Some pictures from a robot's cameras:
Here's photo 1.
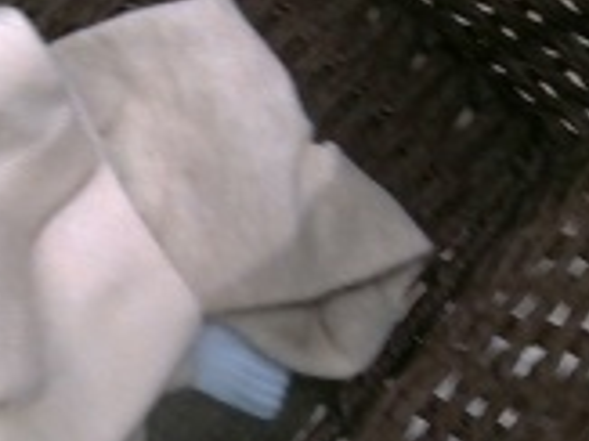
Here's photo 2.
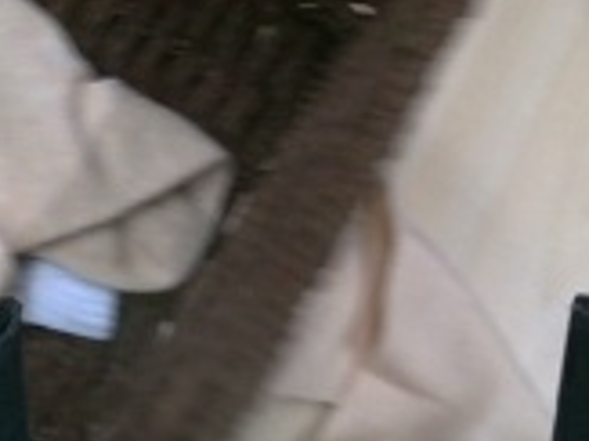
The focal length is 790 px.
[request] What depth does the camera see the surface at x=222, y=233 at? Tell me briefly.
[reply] Close to 253 millimetres.
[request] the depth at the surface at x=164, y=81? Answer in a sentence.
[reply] Its depth is about 263 millimetres.
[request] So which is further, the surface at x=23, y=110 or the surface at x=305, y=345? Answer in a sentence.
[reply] The surface at x=305, y=345 is further.
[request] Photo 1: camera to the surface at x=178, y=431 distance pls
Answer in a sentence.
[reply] It's about 215 millimetres away.
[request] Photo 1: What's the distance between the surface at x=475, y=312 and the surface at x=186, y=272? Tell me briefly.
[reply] approx 78 millimetres
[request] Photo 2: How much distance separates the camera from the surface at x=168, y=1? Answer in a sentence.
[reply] The depth is 270 millimetres.
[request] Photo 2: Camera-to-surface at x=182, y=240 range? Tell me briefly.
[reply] About 240 millimetres from the camera.
